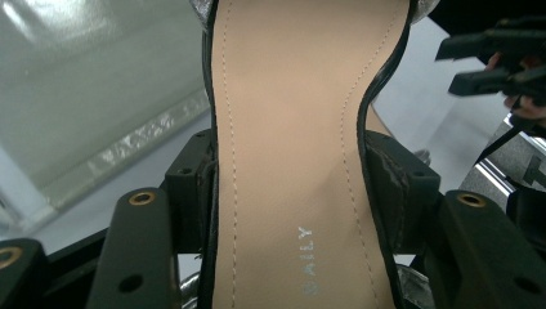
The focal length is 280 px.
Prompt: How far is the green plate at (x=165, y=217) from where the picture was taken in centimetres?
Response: I don't see the green plate anywhere in the frame.

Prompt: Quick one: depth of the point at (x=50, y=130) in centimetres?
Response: I'd estimate 26.2 centimeters.

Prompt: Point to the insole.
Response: (x=290, y=148)

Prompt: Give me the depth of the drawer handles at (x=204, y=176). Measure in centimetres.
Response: I can't see the drawer handles here.

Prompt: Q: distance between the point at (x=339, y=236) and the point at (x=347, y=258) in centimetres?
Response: I'd say 0.6 centimeters.

